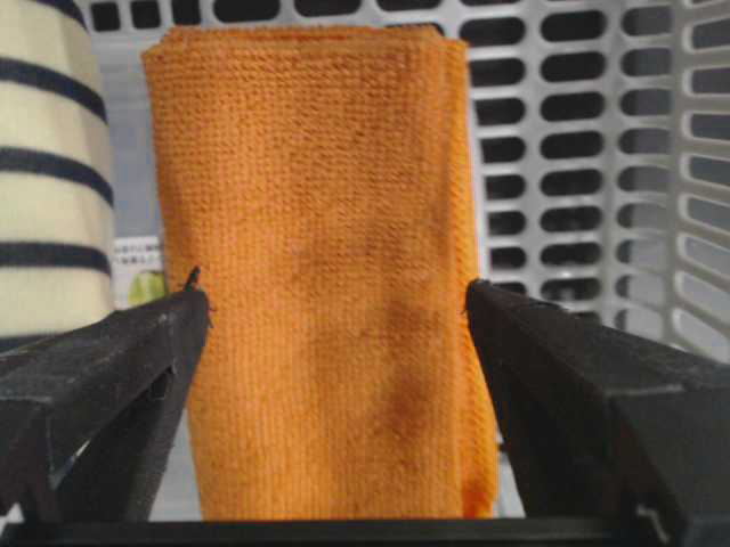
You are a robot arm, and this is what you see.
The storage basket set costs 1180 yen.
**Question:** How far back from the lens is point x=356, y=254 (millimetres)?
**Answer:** 161 millimetres

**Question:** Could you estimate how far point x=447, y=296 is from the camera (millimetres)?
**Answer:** 165 millimetres

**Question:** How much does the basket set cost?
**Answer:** The basket set costs 1180 yen.

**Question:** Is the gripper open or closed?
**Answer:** The gripper is open, with a wide gap between its two black fingers.

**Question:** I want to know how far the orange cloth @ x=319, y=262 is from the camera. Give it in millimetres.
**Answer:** 162 millimetres

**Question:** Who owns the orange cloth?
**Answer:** I can't tell from the photo who owns it.

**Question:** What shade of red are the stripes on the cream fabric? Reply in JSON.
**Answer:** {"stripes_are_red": false, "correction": "The stripes are dark, navy or black, not red."}

